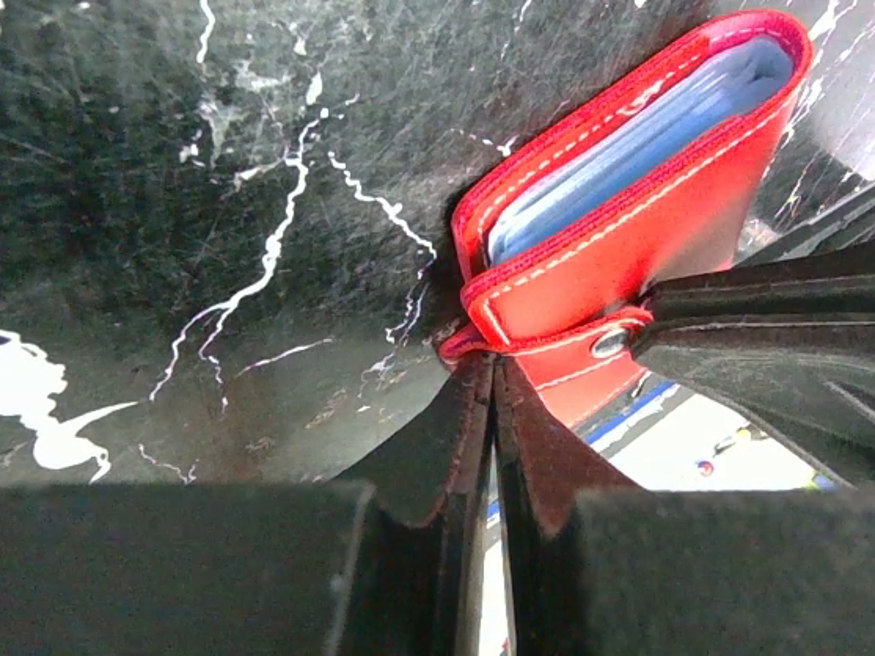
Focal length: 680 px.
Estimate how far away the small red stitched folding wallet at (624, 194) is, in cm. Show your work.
Physical span ≈ 8.1 cm
Edge pixels: (499, 352), (772, 11)
Span in the image = √((772 − 499)² + (352 − 11)²) = 437 px
Depth = focal length × physical span / span in the image = 680 × 8.1 / 437 = 12.6 cm
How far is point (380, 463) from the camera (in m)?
0.085
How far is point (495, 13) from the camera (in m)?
0.088
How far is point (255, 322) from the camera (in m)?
0.099
